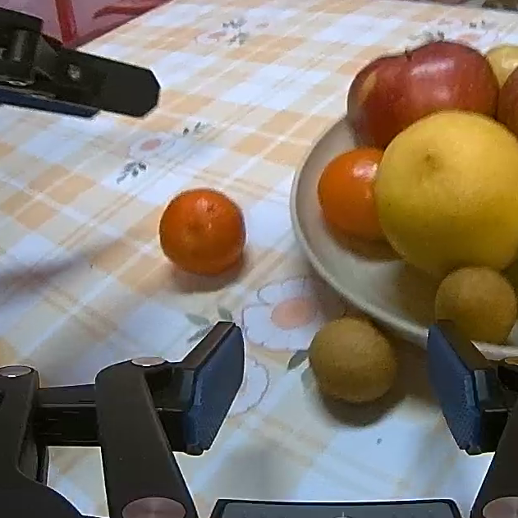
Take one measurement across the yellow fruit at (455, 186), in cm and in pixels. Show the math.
Physical size ~ 5.0 cm
Edges: (446, 112), (466, 265)
Size in pixels = sqrt((466 - 446)**2 + (265 - 112)**2) = 154 px
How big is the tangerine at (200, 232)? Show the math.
Physical size ~ 3.6 cm
Edges: (159, 232), (245, 232)
Size in pixels = 245 - 159 = 86 px
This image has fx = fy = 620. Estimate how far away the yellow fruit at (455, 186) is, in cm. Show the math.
Depth = focal length * physical size / size in pixels = 620 * 5.0 / 154 = 20.1 cm
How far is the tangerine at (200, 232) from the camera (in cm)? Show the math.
Depth = focal length * physical size / size in pixels = 620 * 3.6 / 86 = 26.0 cm
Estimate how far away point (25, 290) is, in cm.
26.5
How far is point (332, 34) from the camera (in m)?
0.468
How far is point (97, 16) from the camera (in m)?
0.684
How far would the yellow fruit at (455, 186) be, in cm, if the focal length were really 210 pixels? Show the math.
Depth = focal length * physical size / size in pixels = 210 * 5.0 / 154 = 6.8 cm
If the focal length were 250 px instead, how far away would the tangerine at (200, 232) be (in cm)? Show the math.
Depth = focal length * physical size / size in pixels = 250 * 3.6 / 86 = 10.5 cm
